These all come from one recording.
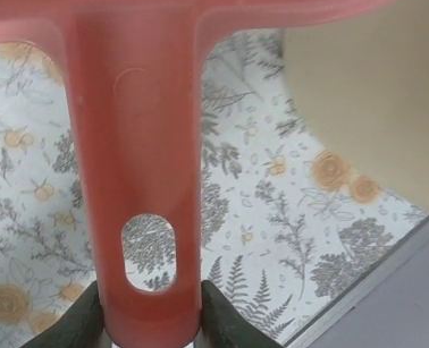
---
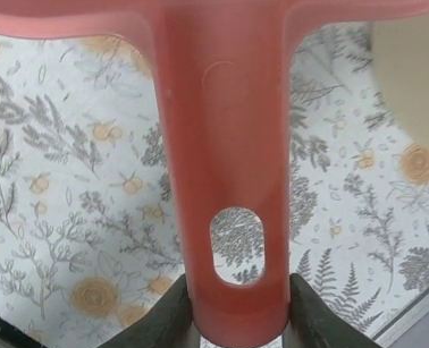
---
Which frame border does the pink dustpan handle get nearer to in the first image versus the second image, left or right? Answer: left
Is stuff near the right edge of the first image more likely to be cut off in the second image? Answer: yes
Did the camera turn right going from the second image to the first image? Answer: yes
